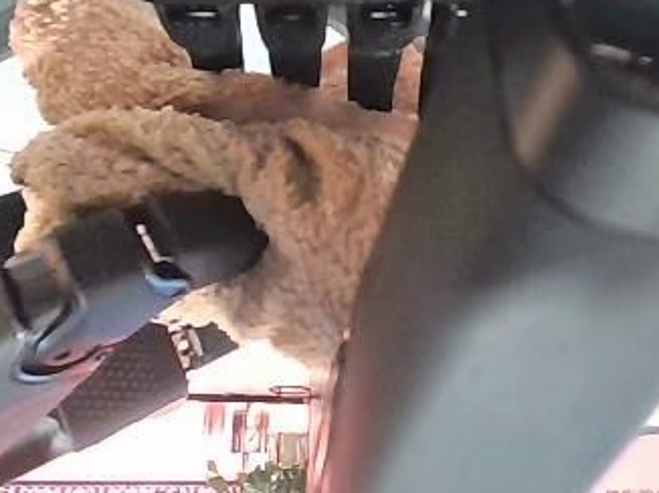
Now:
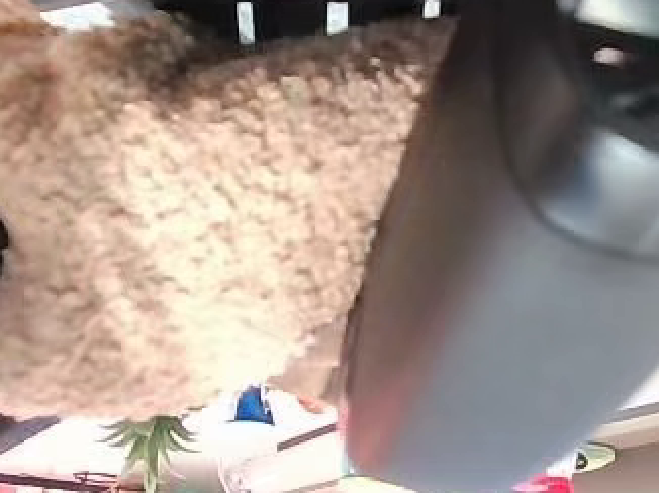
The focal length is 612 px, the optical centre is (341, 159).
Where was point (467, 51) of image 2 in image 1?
on the gripper
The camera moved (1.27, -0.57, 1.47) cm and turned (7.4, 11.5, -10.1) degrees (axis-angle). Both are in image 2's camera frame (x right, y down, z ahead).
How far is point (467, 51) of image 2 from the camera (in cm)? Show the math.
Match in image 1: it moves with the camera, so can't triangulate
Estimated depth ≈ 7.3 cm
